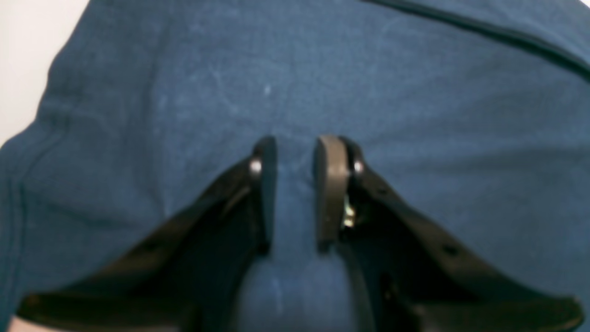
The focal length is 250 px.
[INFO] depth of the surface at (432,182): 5.1 inches
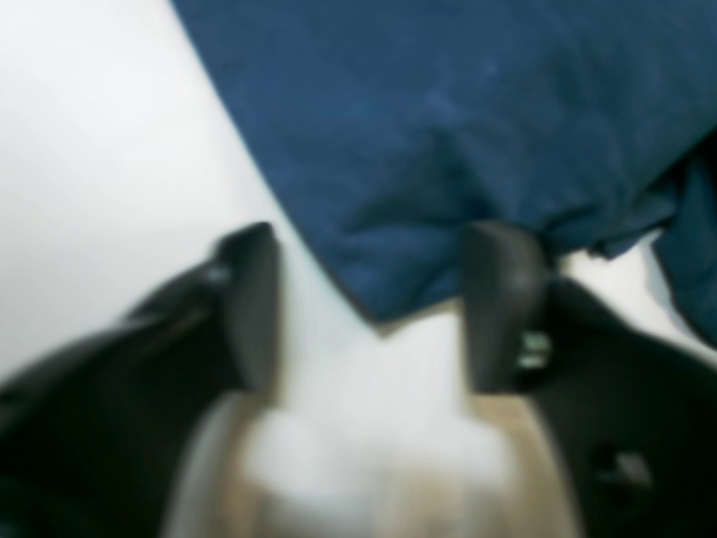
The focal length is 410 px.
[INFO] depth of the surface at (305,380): 4.8 inches
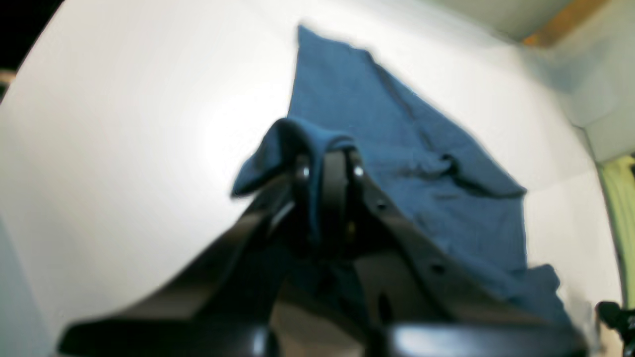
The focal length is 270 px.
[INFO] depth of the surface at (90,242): 9.7 inches
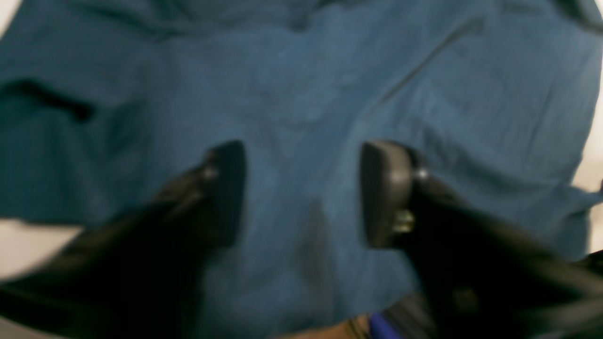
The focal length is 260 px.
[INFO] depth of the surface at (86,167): 6.1 inches
